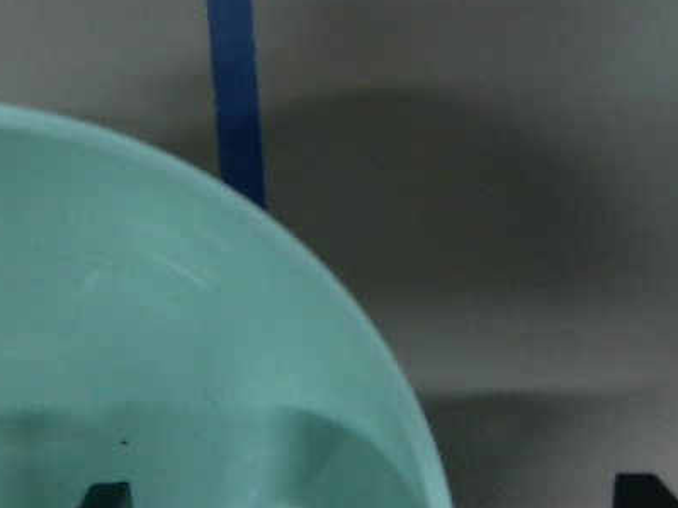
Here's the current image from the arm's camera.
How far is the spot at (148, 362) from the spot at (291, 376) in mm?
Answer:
32
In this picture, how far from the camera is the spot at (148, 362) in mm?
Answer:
171
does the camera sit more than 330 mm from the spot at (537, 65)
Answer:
No.
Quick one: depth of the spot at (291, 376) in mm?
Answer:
164
